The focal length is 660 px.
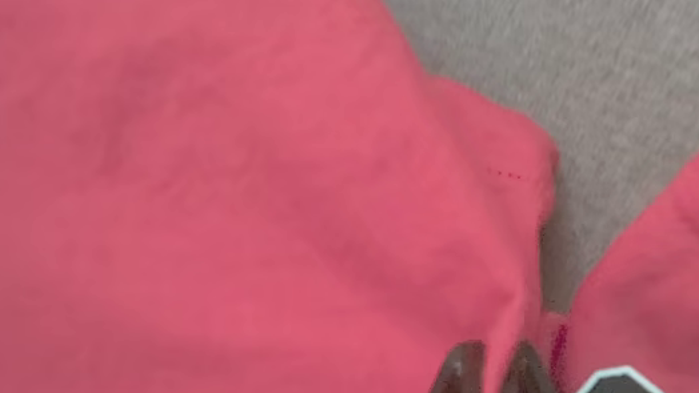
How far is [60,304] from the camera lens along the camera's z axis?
0.135m

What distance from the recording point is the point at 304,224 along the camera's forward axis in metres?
0.125

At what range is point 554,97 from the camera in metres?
0.138

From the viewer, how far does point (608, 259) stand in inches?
4.04

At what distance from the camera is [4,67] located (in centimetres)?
16.3

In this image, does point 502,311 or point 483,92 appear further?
point 483,92

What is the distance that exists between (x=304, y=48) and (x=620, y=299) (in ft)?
0.252

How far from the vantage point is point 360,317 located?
0.116 metres

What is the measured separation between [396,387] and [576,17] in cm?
8.7

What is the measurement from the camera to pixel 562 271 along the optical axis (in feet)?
0.413

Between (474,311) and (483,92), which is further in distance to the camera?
(483,92)

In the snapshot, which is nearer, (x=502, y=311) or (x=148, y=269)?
(x=502, y=311)

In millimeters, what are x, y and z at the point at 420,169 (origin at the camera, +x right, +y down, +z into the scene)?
(12, -5, 116)

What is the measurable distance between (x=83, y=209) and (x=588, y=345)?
0.102m

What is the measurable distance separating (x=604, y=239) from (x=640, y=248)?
0.083 feet

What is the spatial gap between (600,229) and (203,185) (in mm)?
78

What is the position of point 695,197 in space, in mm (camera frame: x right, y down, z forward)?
(52, -1, 94)

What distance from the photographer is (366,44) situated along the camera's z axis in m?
0.132

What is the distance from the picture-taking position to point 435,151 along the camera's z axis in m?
0.116

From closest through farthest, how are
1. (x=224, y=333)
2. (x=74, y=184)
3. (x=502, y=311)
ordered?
(x=502, y=311) < (x=224, y=333) < (x=74, y=184)

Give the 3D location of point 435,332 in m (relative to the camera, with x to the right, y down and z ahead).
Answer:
(0.014, 0.023, 0.108)

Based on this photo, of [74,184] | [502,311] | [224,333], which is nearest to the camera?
[502,311]
